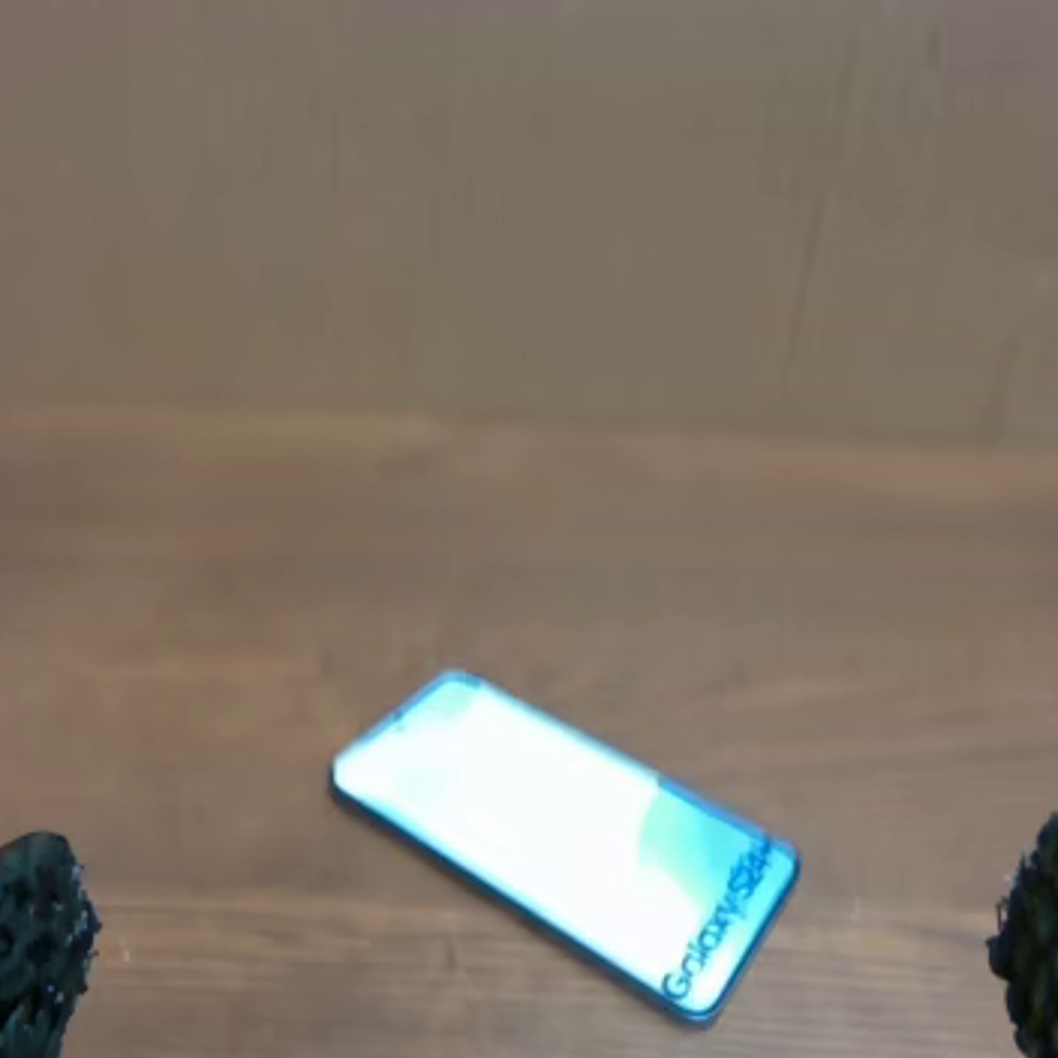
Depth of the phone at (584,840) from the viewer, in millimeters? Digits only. 328
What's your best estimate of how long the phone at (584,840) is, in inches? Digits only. 6.1
